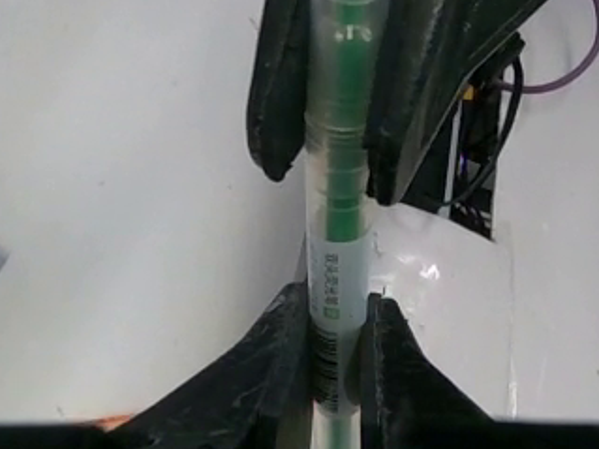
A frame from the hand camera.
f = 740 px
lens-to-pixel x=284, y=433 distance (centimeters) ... 8
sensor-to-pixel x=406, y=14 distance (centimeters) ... 9
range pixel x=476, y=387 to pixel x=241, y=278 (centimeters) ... 17
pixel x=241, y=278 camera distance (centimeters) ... 48
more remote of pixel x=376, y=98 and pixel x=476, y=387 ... pixel x=476, y=387
